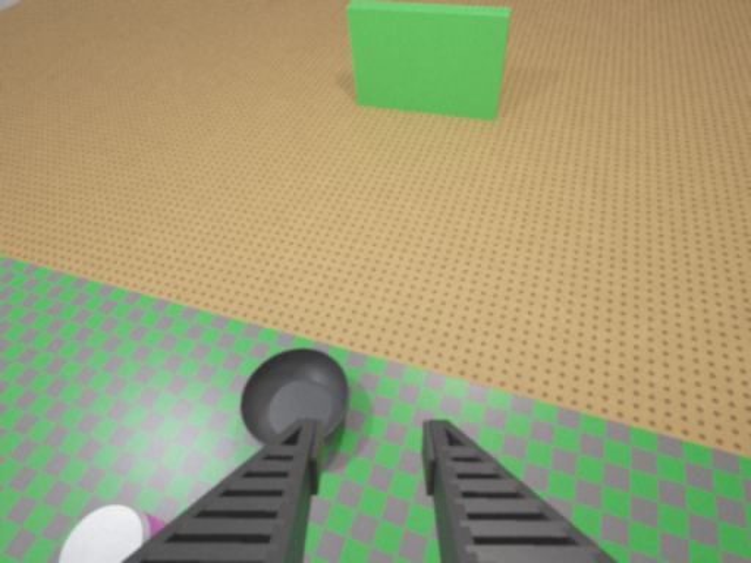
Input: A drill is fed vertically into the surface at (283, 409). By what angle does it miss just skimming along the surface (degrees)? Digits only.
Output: 90
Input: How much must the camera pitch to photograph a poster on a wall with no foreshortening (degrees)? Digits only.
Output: 50
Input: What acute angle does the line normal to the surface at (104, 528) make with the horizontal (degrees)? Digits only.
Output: 90
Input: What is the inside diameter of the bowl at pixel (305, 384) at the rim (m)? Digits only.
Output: 0.117
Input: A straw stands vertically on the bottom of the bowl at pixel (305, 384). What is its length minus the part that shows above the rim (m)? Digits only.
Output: 0.032
